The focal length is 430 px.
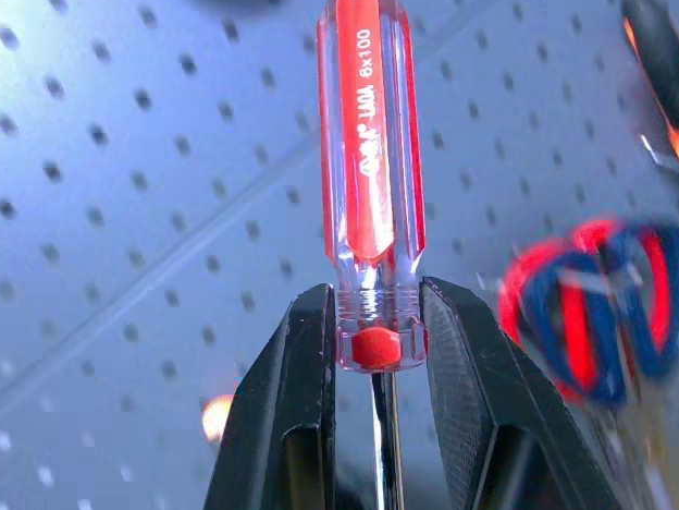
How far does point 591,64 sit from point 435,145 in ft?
0.339

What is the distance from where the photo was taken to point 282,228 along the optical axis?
214 millimetres

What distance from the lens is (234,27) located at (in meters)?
0.200

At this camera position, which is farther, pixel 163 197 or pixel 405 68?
pixel 163 197

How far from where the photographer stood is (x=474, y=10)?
22.0 cm

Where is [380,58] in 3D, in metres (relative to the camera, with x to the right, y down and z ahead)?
(0.010, -0.048, 0.105)

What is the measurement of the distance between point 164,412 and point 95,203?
108 millimetres

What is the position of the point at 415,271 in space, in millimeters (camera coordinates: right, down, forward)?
(19, 4, 108)

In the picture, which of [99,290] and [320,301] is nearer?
[320,301]

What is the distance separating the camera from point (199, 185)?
0.206 metres

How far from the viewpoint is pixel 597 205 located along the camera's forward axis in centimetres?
24.6

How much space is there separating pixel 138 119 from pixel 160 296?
0.278 ft

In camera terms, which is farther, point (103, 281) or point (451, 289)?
point (103, 281)

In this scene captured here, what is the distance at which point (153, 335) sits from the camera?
0.210m

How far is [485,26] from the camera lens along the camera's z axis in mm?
222

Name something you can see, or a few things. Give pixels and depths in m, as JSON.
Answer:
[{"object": "red-handled screwdriver", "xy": [370, 157], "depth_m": 0.104}]

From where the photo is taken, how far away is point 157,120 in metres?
0.199

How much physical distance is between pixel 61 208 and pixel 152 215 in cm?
4.1
